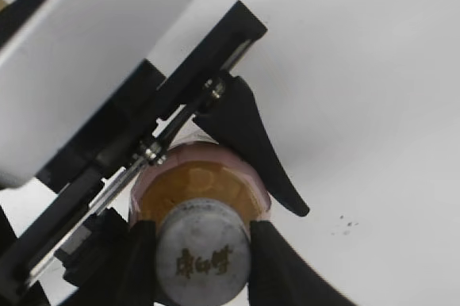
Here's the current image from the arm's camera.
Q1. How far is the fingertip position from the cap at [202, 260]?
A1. 11 mm

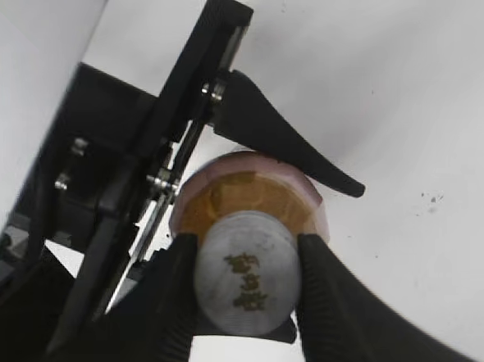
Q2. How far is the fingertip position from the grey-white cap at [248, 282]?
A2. 21 mm

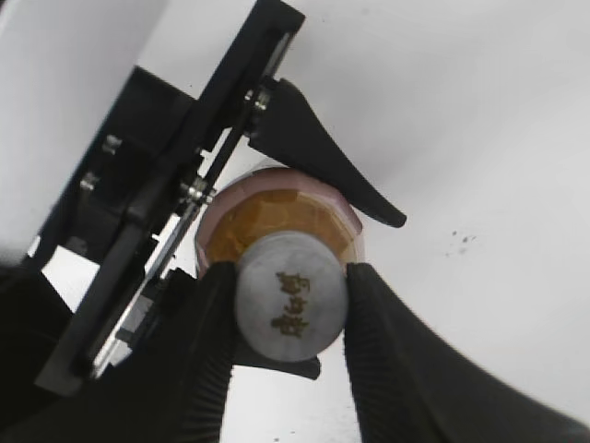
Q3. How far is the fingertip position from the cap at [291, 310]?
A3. 17 mm

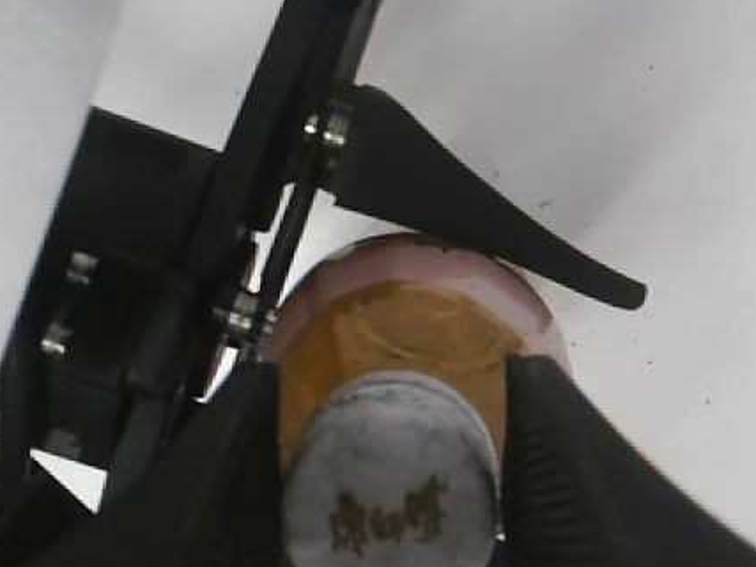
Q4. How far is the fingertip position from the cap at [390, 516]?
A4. 15 mm

